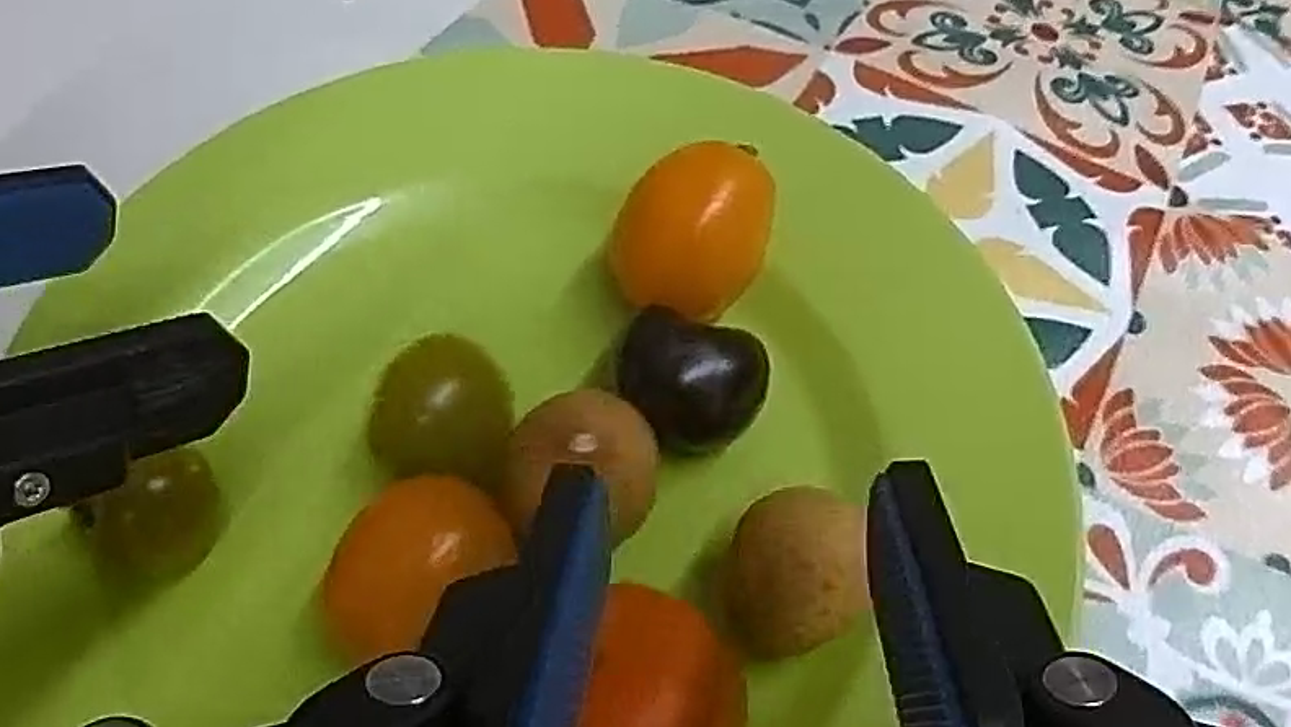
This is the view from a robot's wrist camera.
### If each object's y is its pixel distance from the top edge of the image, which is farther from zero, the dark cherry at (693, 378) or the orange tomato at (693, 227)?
The dark cherry.

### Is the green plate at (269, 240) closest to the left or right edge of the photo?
Left.

